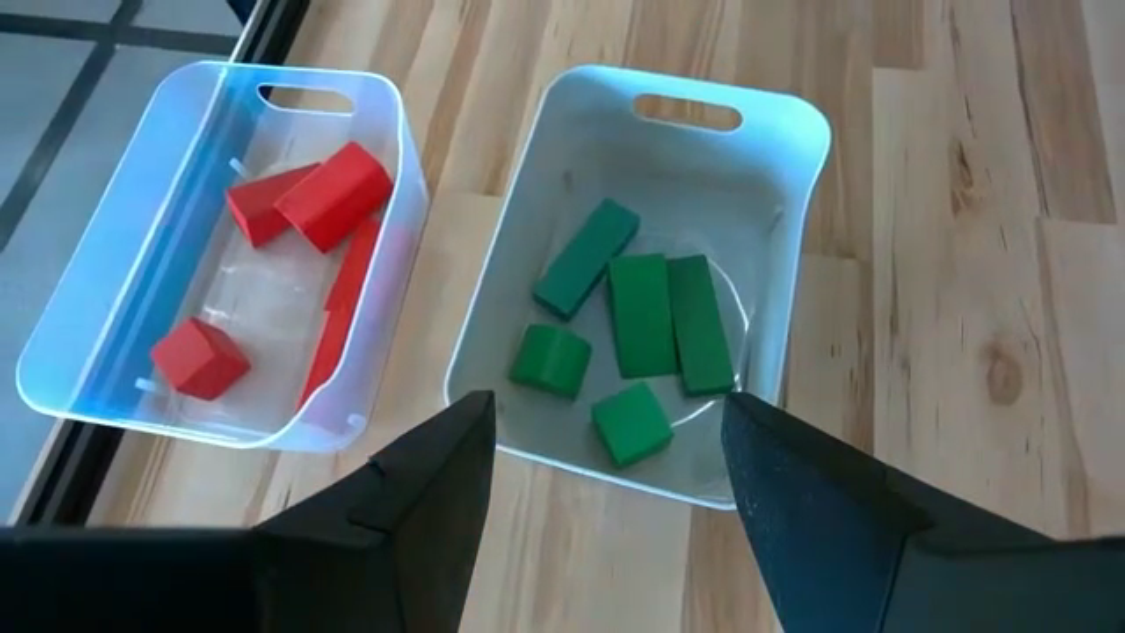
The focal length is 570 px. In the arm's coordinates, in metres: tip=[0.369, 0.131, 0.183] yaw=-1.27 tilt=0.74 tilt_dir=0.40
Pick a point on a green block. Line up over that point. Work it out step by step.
Green block: pixel (575, 271)
Spot straight below the gripper: (625, 505)
Error right in the image ≈ -0.022 m
Error up in the image ≈ 0.124 m
Image right, in the arm's axes = (cos(yaw), sin(yaw)) = (cos(-1.27), sin(-1.27)) = (0.296, -0.955)
Image up, in the arm's axes = (-sin(yaw), cos(yaw)) = (0.955, 0.296)
Move = error right · image right + error up · image up = -0.022 · (0.296, -0.955) + 0.124 · (0.955, 0.296) = (0.112, 0.058) m
Target = tip + move = (0.369, 0.131) + (0.112, 0.058) = (0.481, 0.189) m
Length of the move = √(0.112² + 0.058²) = 0.126 m
Lined up before the move (within 0.02 m)? 0.126 ≥ 0.02, so no
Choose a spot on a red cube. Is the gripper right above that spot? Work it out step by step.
Red cube: pixel (201, 361)
Spot straight below the gripper: (625, 505)
Error right in the image ≈ -0.219 m
Error up in the image ≈ 0.071 m
Image right, in the arm's axes = (cos(yaw), sin(yaw)) = (cos(-1.27), sin(-1.27)) = (0.296, -0.955)
Image up, in the arm's axes = (-sin(yaw), cos(yaw)) = (0.955, 0.296)
Move = error right · image right + error up · image up = -0.219 · (0.296, -0.955) + 0.071 · (0.955, 0.296) = (0.003, 0.230) m
Target = tip + move = (0.369, 0.131) + (0.003, 0.230) = (0.372, 0.361) m
Length of the move = √(0.003² + 0.230²) = 0.230 m
Lined up (within 0.02 m)? 0.230 ≥ 0.02, so no
